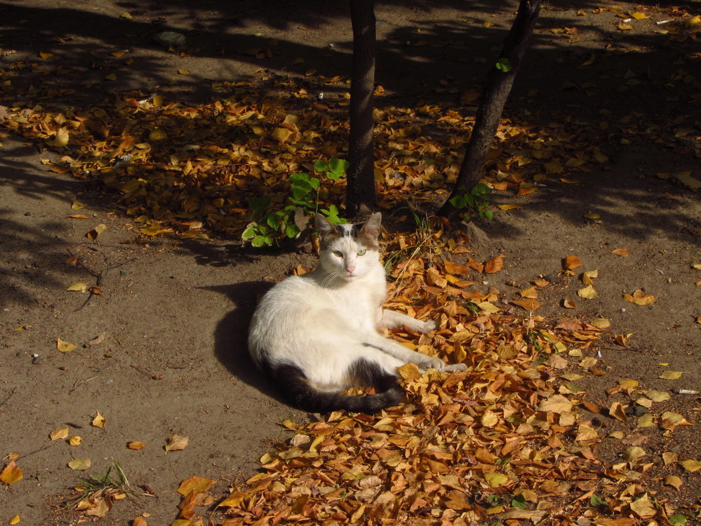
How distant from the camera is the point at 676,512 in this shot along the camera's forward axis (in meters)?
2.90

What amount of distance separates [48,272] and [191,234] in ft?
4.00

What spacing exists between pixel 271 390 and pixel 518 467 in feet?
5.36

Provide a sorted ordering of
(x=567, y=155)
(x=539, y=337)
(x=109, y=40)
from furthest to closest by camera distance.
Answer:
(x=109, y=40) > (x=567, y=155) > (x=539, y=337)

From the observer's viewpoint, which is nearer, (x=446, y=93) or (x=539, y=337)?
(x=539, y=337)

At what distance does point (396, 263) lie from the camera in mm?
5074

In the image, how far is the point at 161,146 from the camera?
679 cm

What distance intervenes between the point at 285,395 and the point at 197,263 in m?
1.81

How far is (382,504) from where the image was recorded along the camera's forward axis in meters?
3.10

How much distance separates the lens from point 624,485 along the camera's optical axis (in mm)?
3062

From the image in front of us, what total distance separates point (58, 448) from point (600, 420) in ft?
10.5

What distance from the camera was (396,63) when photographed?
27.1 feet

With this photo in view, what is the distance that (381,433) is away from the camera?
3.54m

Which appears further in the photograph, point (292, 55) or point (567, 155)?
point (292, 55)

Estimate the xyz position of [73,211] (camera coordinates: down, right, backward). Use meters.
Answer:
(-0.49, -2.63, -5.70)

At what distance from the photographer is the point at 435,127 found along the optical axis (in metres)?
6.89

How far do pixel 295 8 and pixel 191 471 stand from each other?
8062mm

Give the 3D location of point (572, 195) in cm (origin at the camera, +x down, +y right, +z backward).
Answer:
(-62, 204, -552)

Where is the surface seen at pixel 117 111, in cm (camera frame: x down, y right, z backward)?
(-188, -289, -742)

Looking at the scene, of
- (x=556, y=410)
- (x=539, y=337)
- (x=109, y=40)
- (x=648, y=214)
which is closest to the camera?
(x=556, y=410)

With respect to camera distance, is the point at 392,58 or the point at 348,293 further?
the point at 392,58

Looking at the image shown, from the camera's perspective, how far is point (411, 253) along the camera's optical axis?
512 cm

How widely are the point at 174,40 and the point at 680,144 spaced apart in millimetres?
6864
